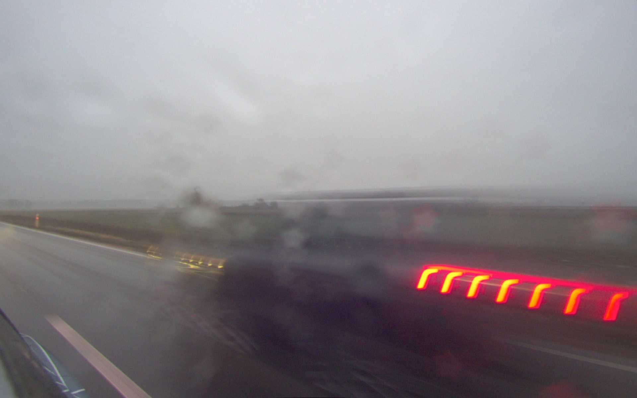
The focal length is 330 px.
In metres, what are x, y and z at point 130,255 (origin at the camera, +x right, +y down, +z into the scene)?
(-6.08, 1.86, 10.99)

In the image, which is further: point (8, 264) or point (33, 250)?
point (33, 250)

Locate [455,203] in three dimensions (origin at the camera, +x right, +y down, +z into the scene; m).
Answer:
(1.04, 0.04, 2.42)

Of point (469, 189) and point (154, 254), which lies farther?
point (154, 254)

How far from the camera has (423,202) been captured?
2.15 m

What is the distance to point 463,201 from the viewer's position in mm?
2031

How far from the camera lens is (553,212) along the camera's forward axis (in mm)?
1719

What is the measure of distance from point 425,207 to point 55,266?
9.87m

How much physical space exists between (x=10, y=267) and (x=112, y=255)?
2.72 metres

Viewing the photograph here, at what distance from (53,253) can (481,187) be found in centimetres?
1351

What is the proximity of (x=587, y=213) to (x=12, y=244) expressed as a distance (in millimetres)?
18618

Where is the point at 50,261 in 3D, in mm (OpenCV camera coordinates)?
(-7509, 1761, 9453)

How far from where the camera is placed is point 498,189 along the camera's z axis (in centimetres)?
198

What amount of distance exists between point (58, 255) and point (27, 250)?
2.49 m

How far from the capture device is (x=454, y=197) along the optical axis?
2267 millimetres

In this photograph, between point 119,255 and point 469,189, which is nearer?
point 469,189

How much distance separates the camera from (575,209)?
5.58 ft

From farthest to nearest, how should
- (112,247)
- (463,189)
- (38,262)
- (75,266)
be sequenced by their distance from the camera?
(112,247) > (38,262) > (75,266) > (463,189)

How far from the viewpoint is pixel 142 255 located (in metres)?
11.5

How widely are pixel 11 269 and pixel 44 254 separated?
3.54 metres

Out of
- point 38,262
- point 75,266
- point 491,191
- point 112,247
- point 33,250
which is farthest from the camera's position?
point 112,247

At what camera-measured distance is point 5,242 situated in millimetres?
14786

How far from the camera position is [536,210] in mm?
1926
